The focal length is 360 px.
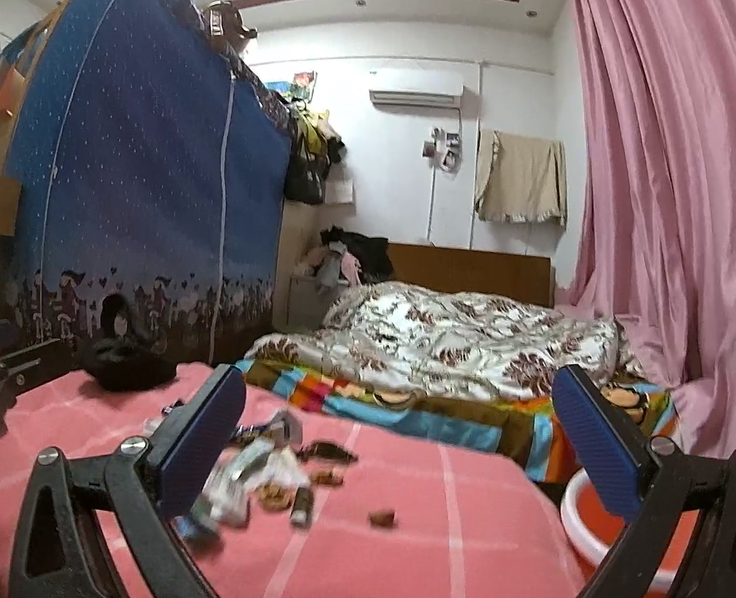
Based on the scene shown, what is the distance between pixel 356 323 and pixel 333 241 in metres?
1.23

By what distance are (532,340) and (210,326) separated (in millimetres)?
1241

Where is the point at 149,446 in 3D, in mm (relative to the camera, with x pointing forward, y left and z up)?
(69, 53, -36)

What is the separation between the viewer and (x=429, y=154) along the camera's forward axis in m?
2.72

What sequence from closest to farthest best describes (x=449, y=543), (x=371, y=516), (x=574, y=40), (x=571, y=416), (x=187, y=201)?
(x=571, y=416)
(x=449, y=543)
(x=371, y=516)
(x=187, y=201)
(x=574, y=40)

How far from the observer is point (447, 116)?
2.68m

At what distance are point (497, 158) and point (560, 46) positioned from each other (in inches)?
51.67

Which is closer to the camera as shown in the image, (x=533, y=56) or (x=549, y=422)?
(x=549, y=422)

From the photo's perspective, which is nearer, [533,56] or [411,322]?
[411,322]

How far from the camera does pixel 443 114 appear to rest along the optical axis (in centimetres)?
268.2

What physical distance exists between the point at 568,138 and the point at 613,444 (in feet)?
9.73

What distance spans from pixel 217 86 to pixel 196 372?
1.26 metres

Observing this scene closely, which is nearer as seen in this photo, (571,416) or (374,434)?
(571,416)

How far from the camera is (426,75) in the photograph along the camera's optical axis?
2538 mm

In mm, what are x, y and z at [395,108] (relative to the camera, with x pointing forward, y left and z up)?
(2752, -214, 1625)

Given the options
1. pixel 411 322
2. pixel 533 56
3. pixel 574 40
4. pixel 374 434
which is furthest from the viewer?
pixel 533 56

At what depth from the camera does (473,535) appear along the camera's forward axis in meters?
0.22

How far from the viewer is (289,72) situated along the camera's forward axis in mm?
2933

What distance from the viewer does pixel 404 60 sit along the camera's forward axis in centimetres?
272.0

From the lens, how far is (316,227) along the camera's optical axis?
283.5 cm

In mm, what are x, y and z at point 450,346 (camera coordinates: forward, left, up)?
(1138, -266, -156)

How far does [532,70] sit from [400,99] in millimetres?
1300

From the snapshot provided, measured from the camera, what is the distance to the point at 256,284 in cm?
175.9
